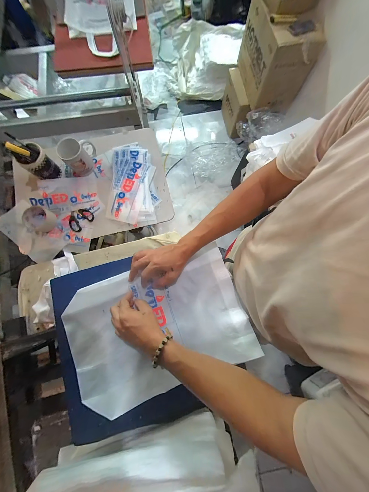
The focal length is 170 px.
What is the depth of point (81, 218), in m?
0.612
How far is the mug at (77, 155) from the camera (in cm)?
59.6
